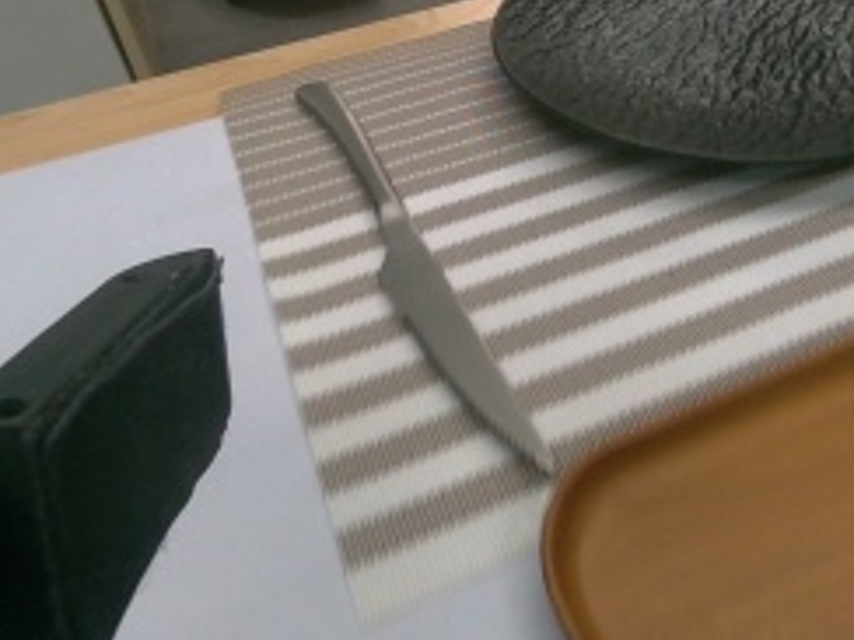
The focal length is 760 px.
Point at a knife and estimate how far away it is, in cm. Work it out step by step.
Pixel: (414, 281)
Edges: (393, 299), (441, 270)
Span in the image = sqrt((441 - 393)**2 + (299 - 270)**2) = 56 px
Actual span ~ 1.9 cm
Depth = focal length * actual span / span in the image = 760 * 1.9 / 56 = 25.8 cm
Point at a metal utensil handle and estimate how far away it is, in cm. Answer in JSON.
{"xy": [316, 96], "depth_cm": 35.3}
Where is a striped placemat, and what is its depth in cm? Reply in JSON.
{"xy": [656, 274], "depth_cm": 26.0}
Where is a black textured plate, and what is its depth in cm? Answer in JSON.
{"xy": [722, 47], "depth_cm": 35.4}
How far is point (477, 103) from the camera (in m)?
0.349
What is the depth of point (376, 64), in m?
0.386
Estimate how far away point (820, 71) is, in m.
0.331
